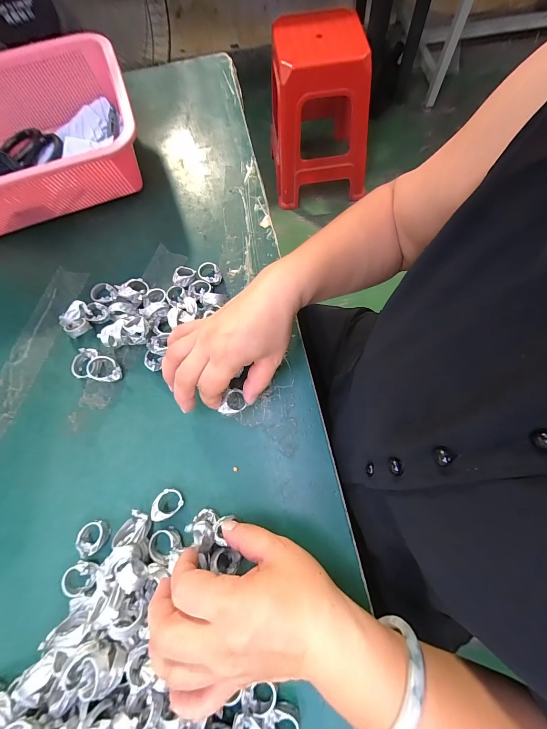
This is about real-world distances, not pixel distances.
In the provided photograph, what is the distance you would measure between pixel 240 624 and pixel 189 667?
0.140ft

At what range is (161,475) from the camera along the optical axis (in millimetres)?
305

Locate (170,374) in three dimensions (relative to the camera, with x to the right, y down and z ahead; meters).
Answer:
(-0.088, 0.007, 0.272)

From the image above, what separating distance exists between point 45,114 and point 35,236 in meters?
0.190

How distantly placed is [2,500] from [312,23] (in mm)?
1356

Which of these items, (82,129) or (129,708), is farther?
(82,129)

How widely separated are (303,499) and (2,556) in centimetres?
28.7

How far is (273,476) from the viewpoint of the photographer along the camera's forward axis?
29.0 centimetres

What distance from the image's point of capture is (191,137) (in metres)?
0.415

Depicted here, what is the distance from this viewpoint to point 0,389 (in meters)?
0.351

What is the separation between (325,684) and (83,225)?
517mm

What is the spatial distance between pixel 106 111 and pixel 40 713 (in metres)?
0.627

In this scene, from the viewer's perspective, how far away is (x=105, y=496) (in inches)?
12.14

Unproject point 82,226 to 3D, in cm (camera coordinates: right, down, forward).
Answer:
(-24.4, -18.3, 39.9)

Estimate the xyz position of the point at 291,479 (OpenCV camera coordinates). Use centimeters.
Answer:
(2.0, 10.9, 28.6)

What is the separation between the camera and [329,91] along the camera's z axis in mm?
865

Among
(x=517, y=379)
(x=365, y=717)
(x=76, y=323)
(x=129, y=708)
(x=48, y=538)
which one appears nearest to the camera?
(x=517, y=379)

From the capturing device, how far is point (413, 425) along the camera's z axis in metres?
0.183

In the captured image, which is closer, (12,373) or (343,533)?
(343,533)

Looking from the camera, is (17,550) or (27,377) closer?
(17,550)

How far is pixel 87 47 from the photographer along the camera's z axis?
365 mm

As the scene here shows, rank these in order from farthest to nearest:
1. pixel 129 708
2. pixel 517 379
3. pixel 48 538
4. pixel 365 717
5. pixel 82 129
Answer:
pixel 82 129 → pixel 48 538 → pixel 129 708 → pixel 365 717 → pixel 517 379

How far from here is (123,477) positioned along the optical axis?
0.311 m
